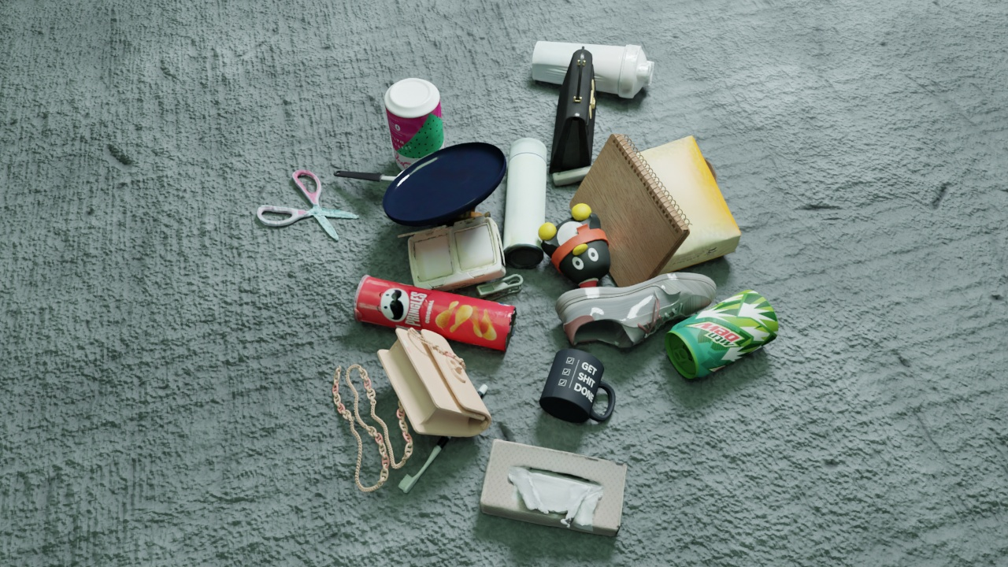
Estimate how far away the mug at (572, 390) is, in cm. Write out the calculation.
Opposite edges: (539, 397), (615, 397)
Real size across the line of sight ≈ 10.5 cm
Size in the image = 615 − 539 = 76 px
Focal length ≈ 720 px
Distance from the camera = focal length × real size ÷ size in the image = 720 × 10.5 ÷ 76 = 99.5 cm
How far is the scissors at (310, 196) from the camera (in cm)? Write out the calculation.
Opposite edges: (300, 169), (351, 219)
Real size across the line of sight ≈ 12.0 cm
Size in the image = √((351 − 300)² + (219 − 169)²) = 71 px
Distance from the camera = focal length × real size ÷ size in the image = 720 × 12.0 ÷ 71 = 121.7 cm
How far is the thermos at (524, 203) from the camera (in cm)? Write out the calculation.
Opposite edges: (527, 137), (522, 269)
Real size across the line of sight ≈ 21.6 cm
Size in the image = √((527 − 522)² + (269 − 137)²) = 132 px
Distance from the camera = focal length × real size ÷ size in the image = 720 × 21.6 ÷ 132 = 117.8 cm
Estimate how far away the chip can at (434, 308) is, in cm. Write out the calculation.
Opposite edges: (354, 296), (512, 329)
Real size across the line of sight ≈ 23.7 cm
Size in the image = √((512 − 354)² + (329 − 296)²) = 161 px
Distance from the camera = focal length × real size ÷ size in the image = 720 × 23.7 ÷ 161 = 106.0 cm
